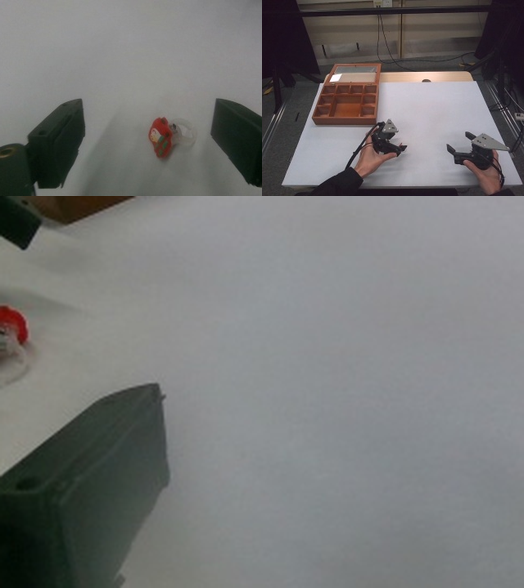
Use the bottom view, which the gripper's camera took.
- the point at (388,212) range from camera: 31.8 cm
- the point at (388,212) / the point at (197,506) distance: 25.1 cm
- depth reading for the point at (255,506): 16.4 cm
